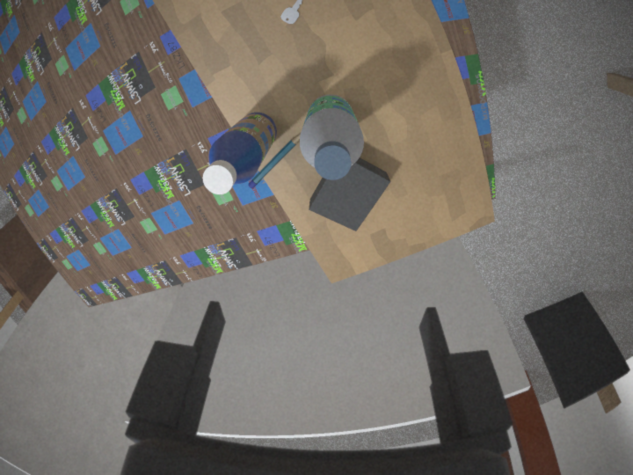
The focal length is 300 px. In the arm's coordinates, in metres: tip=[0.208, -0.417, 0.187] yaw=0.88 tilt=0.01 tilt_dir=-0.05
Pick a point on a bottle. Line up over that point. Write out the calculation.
Bottle: at (331, 131)
Going straight down, the gripper lands at: (325, 161)
Offset right in the picture ≈ 0.005 m
Offset up in the picture ≈ 0.017 m
Picture right, in the arm's axes = (cos(yaw), sin(yaw)) = (cos(0.88), sin(0.88)) = (0.637, 0.771)
Picture up, in the arm's axes = (-sin(yaw), cos(yaw)) = (-0.771, 0.637)
Move = offset right · picture right + offset up · picture up = 0.005 · (0.637, 0.771) + 0.017 · (-0.771, 0.637) = (-0.010, 0.015) m
Goal = tip + move = (0.208, -0.417) + (-0.010, 0.015) = (0.198, -0.402) m
Length of the move = √((-0.010)² + 0.015²) = 0.018 m
Lined up before the move (within 0.02 m)? 0.018 < 0.02, so yes
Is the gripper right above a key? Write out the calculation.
Key: at (291, 13)
Going straight down, the gripper lands at: (325, 161)
Offset right in the picture ≈ -0.047 m
Offset up in the picture ≈ 0.144 m
Picture right, in the arm's axes = (cos(yaw), sin(yaw)) = (cos(0.88), sin(0.88)) = (0.637, 0.771)
Picture up, in the arm's axes = (-sin(yaw), cos(yaw)) = (-0.771, 0.637)
Move = offset right · picture right + offset up · picture up = -0.047 · (0.637, 0.771) + 0.144 · (-0.771, 0.637) = (-0.141, 0.055) m
Goal = tip + move = (0.208, -0.417) + (-0.141, 0.055) = (0.067, -0.362) m
Length of the move = √((-0.141)² + 0.055²) = 0.151 m
Lined up (within 0.02 m)? 0.151 ≥ 0.02, so no
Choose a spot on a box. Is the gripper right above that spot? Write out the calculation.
Box: at (350, 194)
Going straight down, the gripper lands at: (325, 161)
Offset right in the picture ≈ 0.037 m
Offset up in the picture ≈ -0.107 m
Picture right, in the arm's axes = (cos(yaw), sin(yaw)) = (cos(0.88), sin(0.88)) = (0.637, 0.771)
Picture up, in the arm's axes = (-sin(yaw), cos(yaw)) = (-0.771, 0.637)
Move = offset right · picture right + offset up · picture up = 0.037 · (0.637, 0.771) + (-0.107) · (-0.771, 0.637) = (0.106, -0.040) m
Goal = tip + move = (0.208, -0.417) + (0.106, -0.040) = (0.314, -0.457) m
Length of the move = √(0.106² + (-0.040)²) = 0.113 m
Lined up (within 0.02 m)? 0.113 ≥ 0.02, so no
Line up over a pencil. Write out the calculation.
Pencil: at (273, 162)
Going straight down, the gripper lands at: (325, 161)
Offset right in the picture ≈ -0.075 m
Offset up in the picture ≈ -0.069 m
Picture right, in the arm's axes = (cos(yaw), sin(yaw)) = (cos(0.88), sin(0.88)) = (0.637, 0.771)
Picture up, in the arm's axes = (-sin(yaw), cos(yaw)) = (-0.771, 0.637)
Move = offset right · picture right + offset up · picture up = -0.075 · (0.637, 0.771) + (-0.069) · (-0.771, 0.637) = (0.005, -0.102) m
Goal = tip + move = (0.208, -0.417) + (0.005, -0.102) = (0.213, -0.519) m
Length of the move = √(0.005² + (-0.102)²) = 0.102 m
Lined up before the move (within 0.02 m)? 0.102 ≥ 0.02, so no
